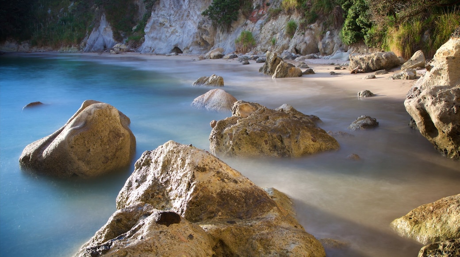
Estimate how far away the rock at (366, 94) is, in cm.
793.4
